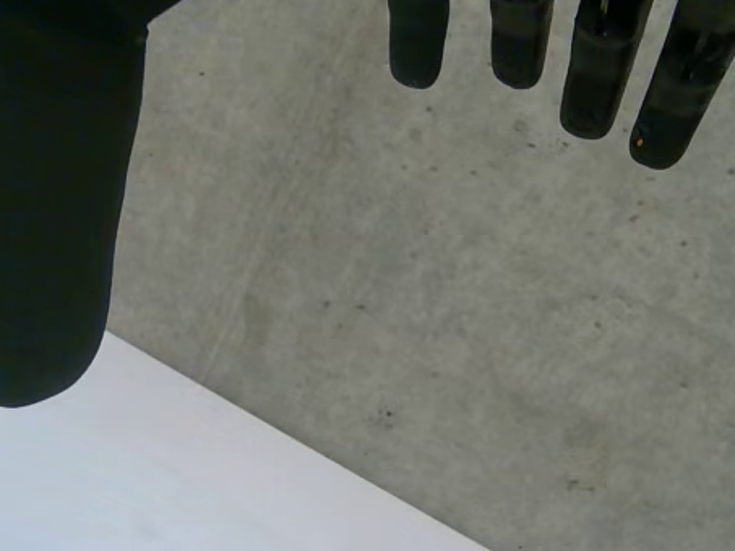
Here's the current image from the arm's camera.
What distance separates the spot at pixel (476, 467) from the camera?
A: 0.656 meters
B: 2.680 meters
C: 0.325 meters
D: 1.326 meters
A
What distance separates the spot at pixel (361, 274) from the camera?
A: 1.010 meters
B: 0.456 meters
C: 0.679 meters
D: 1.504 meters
C
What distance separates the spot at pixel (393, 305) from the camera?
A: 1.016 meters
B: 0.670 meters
B
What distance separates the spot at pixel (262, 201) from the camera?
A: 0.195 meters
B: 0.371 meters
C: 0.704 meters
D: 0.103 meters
C
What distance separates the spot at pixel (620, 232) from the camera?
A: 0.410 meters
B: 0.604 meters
B
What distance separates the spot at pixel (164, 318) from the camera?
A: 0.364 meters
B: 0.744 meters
B
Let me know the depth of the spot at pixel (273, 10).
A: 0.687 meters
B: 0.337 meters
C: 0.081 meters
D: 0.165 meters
A
